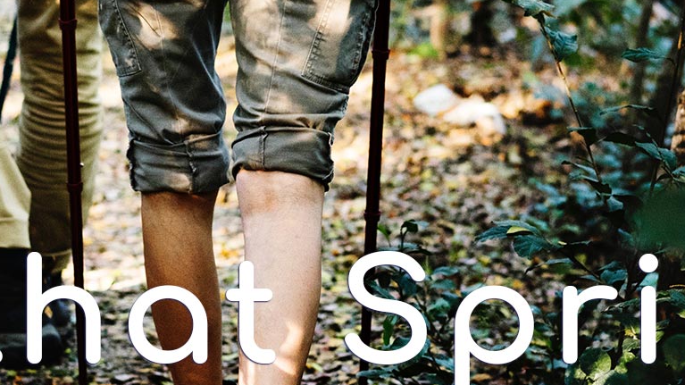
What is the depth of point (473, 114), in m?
5.84
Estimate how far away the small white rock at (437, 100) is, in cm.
605.9
